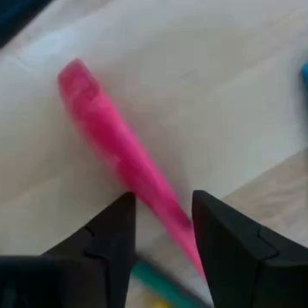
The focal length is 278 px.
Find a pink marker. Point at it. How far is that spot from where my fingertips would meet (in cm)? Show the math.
Where the fingertips would meet: pixel (166, 205), depth ≈ 11.0 cm
Pink marker: pixel (122, 158), depth ≈ 10.2 cm
Forward = object depth − fingertip depth = 10.2 − 11.0 = -0.8 cm
Right of the fingertips ≈ -1.7 cm
Down from the fingertips ≈ -1.8 cm
Total distance = √(forward² + right² + down²) = √((-0.8)² + (-1.7)² + (-1.8)²) = 2.6 cm
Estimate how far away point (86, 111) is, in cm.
9.8
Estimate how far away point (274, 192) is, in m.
0.12
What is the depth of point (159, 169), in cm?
11.0
